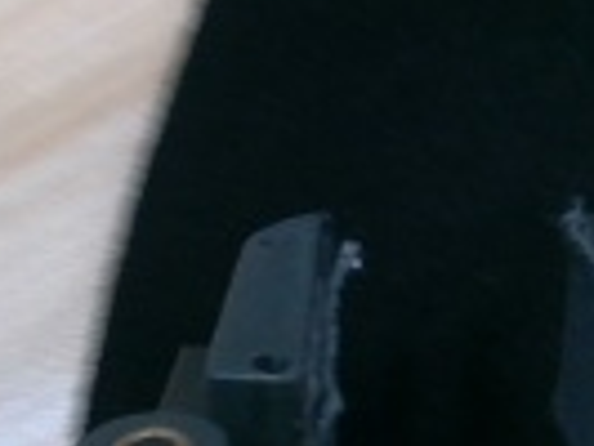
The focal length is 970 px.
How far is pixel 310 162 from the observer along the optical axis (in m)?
0.12

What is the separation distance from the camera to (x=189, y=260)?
0.405 ft

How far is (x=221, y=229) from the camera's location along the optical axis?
120mm

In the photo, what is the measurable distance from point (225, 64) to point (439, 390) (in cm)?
6.5

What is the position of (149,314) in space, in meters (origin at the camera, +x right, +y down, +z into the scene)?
(-0.018, 0.012, 0.122)

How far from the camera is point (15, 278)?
0.13 metres

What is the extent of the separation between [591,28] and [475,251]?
0.165 feet

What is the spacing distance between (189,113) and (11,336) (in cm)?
4.0

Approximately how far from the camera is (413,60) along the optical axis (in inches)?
5.26

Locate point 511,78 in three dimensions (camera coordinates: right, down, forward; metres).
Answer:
(0.030, -0.020, 0.134)

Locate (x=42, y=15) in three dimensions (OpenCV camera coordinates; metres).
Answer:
(-0.039, -0.032, 0.151)

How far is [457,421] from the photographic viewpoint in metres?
0.10

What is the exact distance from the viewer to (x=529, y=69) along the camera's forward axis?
0.446ft

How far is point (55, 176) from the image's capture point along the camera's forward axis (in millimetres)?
139

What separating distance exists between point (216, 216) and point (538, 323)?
43 millimetres

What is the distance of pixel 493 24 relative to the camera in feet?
0.46

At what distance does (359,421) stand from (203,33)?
0.07m

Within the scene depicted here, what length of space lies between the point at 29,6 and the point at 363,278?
75mm
